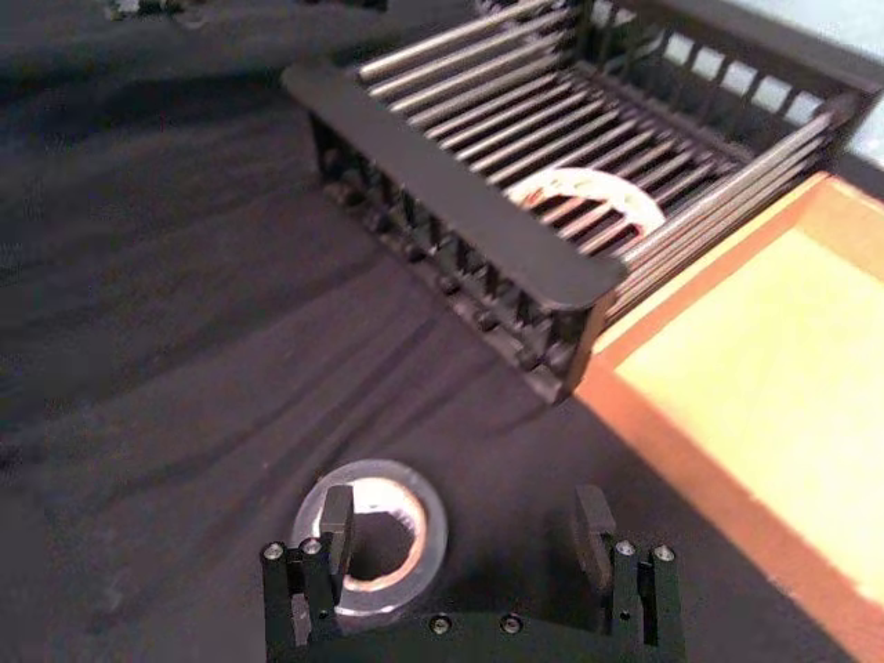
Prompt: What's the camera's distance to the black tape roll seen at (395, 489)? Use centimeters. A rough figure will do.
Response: About 22 cm

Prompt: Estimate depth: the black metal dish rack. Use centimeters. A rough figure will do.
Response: About 38 cm

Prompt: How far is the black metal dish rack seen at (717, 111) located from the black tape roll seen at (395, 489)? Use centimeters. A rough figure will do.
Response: About 35 cm

